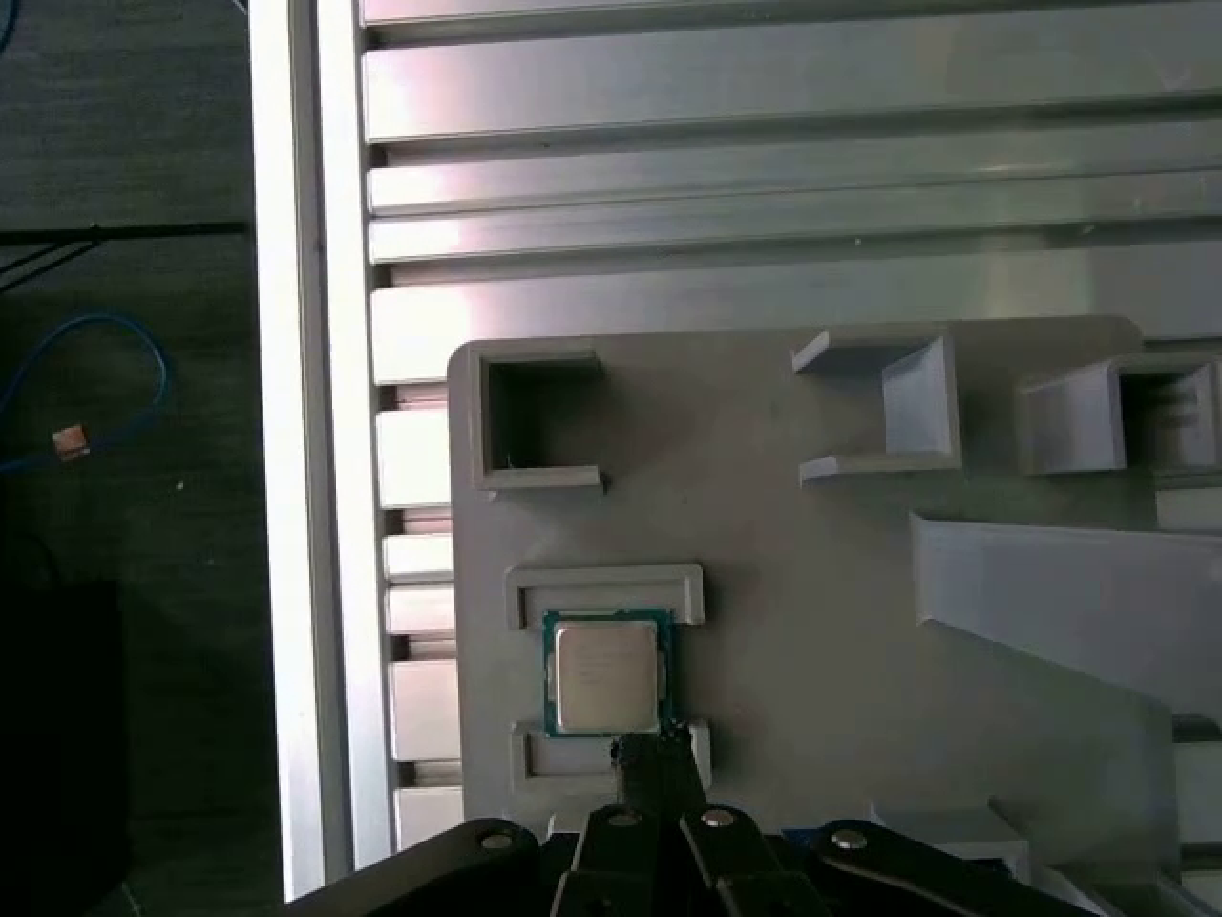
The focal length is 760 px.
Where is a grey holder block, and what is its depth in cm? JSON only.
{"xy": [1138, 409], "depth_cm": 21.5}
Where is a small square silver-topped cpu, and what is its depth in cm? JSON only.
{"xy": [604, 660], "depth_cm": 21.9}
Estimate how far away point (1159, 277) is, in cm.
24.1
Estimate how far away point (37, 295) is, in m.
1.144
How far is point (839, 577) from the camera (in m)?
0.233
